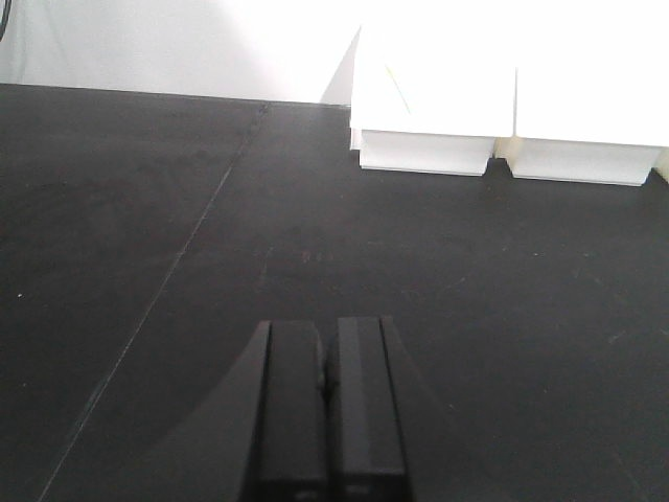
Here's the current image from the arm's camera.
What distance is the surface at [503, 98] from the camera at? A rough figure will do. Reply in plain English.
50 cm, roughly.

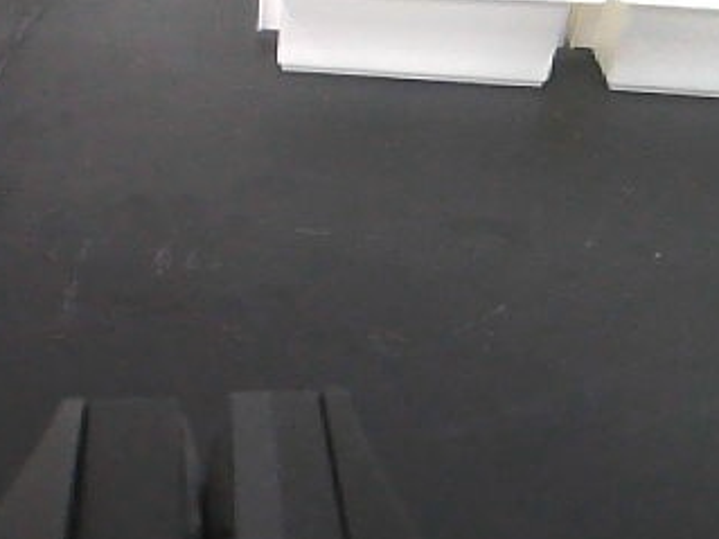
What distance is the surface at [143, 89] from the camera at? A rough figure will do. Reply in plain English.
51 cm, roughly.

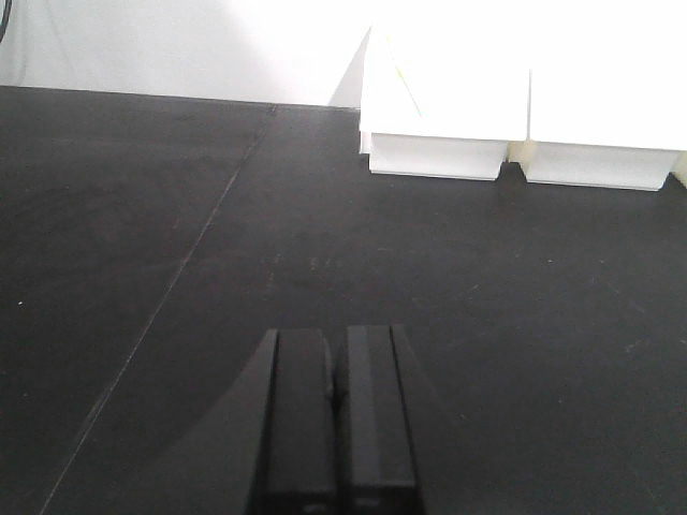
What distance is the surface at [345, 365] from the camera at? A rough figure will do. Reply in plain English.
10 cm, roughly.

